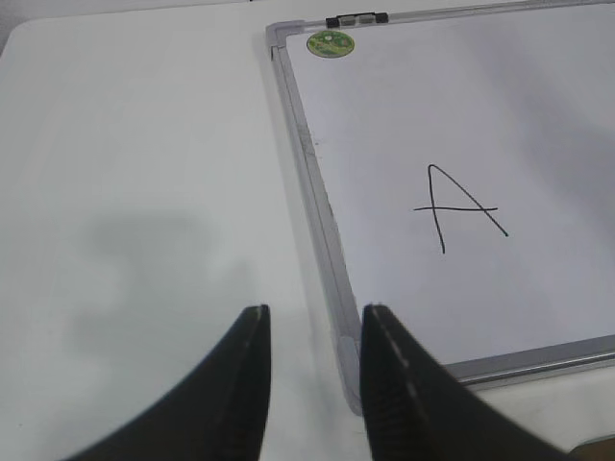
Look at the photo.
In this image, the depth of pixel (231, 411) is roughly 74 mm.
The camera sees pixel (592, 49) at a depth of 561 mm.
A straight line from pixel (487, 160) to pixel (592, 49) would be 248 mm long.
